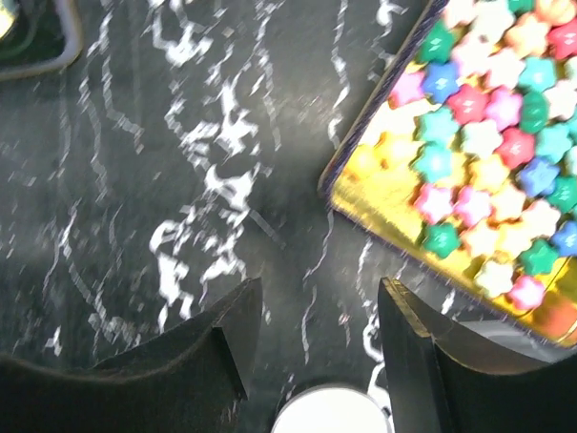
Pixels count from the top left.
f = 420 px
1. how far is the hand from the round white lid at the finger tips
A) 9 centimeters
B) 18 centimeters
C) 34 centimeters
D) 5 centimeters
B) 18 centimeters
